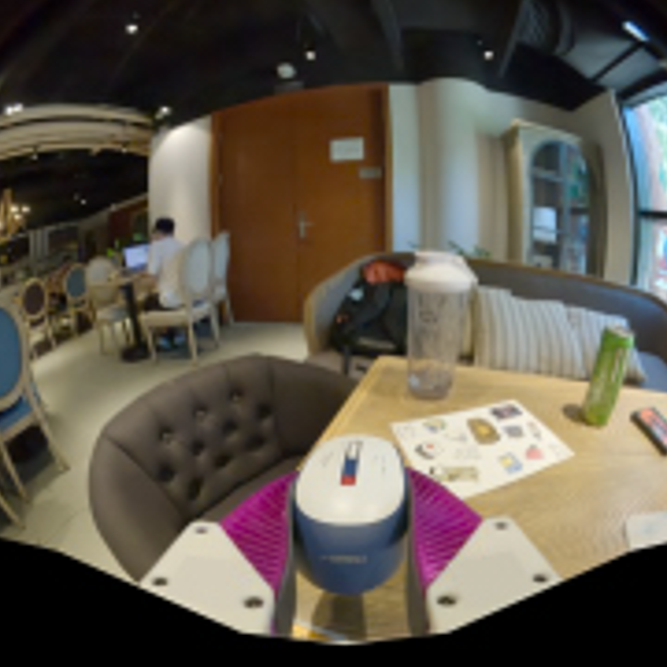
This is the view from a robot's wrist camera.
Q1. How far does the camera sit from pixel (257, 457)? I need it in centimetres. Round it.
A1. Maybe 71 cm.

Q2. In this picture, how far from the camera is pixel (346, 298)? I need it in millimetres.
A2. About 1404 mm.

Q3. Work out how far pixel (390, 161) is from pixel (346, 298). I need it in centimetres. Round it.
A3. Somewhere around 192 cm.

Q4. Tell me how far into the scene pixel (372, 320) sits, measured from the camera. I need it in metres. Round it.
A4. It's about 1.26 m away.

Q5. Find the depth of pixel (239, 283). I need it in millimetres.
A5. Maybe 3427 mm.

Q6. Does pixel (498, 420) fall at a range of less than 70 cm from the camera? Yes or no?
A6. Yes.

